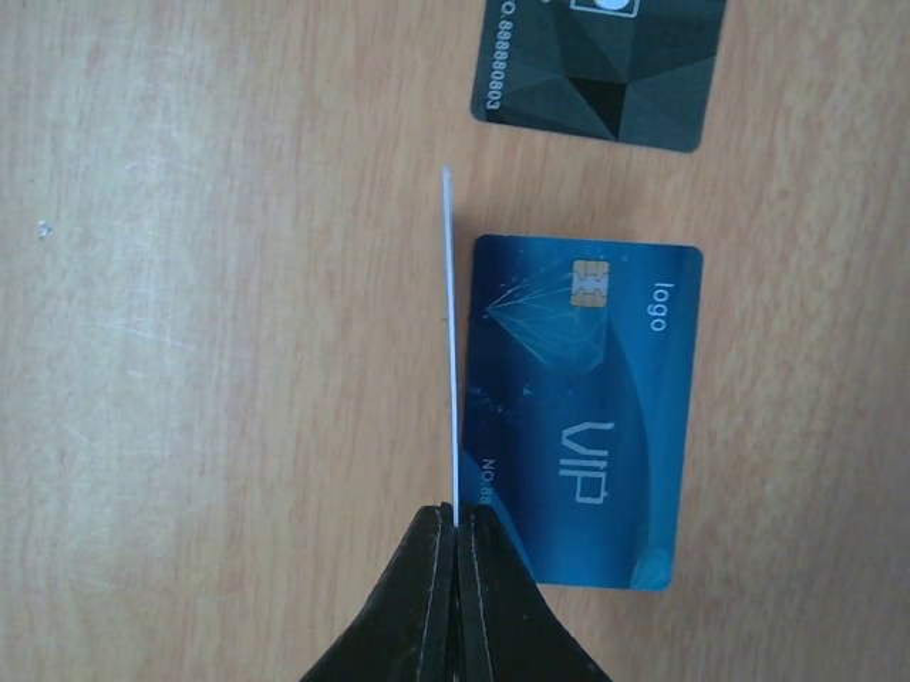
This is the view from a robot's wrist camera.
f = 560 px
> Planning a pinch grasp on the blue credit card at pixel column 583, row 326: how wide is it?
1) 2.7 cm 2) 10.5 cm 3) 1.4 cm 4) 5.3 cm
4
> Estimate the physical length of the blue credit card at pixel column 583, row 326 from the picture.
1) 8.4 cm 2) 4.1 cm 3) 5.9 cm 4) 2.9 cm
1
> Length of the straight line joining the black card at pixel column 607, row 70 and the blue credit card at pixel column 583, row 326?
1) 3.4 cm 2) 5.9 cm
2
